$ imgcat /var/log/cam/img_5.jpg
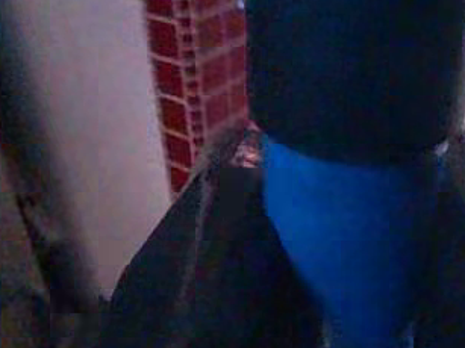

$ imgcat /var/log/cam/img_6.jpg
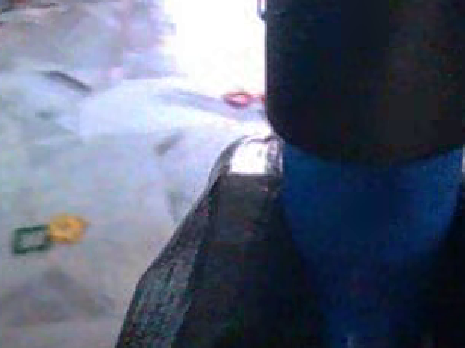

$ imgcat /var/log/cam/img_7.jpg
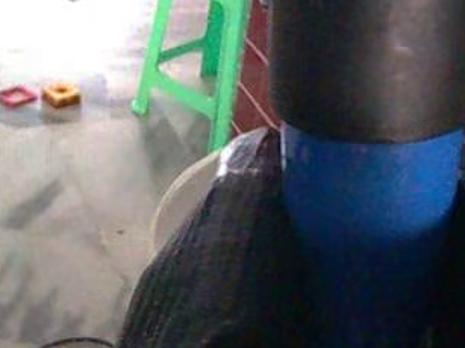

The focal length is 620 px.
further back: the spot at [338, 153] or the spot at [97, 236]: The spot at [97, 236]
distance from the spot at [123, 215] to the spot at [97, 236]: 2.7 inches
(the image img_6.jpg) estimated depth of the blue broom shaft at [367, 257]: 2.5 inches
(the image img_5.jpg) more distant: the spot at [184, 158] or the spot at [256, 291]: The spot at [184, 158]
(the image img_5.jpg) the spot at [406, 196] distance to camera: 2.4 inches
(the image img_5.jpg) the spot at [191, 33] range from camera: 26.4 inches
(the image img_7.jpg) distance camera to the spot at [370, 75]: 2.3 inches
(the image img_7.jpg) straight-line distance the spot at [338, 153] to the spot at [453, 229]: 0.7 inches
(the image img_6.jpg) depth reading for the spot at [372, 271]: 2.6 inches
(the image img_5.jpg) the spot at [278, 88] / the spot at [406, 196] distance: 0.7 inches
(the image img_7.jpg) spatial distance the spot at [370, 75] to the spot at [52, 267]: 42.6 inches
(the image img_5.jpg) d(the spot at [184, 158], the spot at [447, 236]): 27.5 inches
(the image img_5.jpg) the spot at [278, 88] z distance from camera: 2.3 inches
